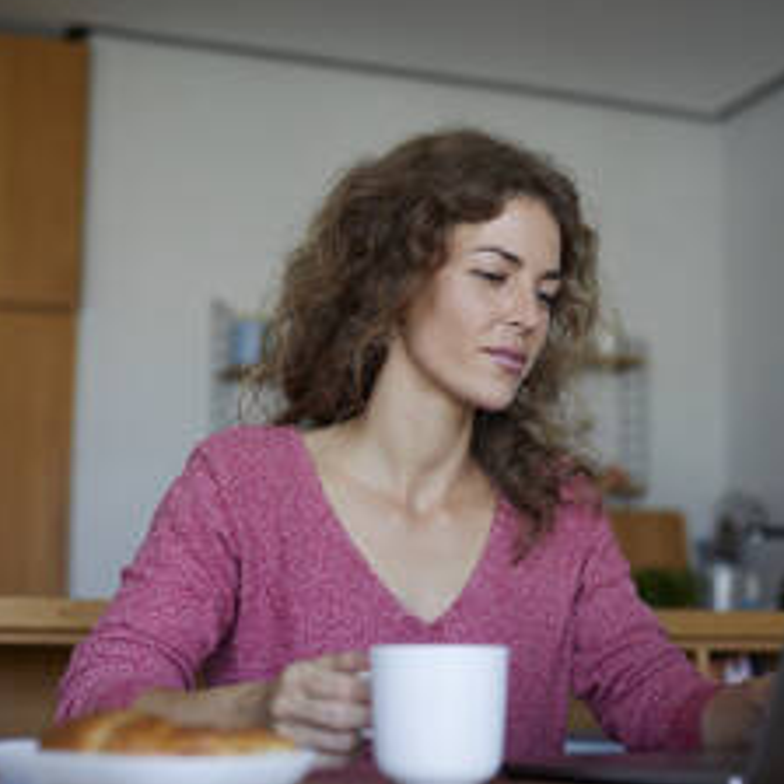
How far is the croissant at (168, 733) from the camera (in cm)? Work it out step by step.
Opposite edges: (46, 733), (292, 743)
Actual span ~ 12.6 cm
Span in the image = sqrt((292 - 46)**2 + (743 - 733)**2) = 246 px
Focal length ~ 1460 px
Distance = focal length * actual span / span in the image = 1460 * 12.6 / 246 = 74.8 cm
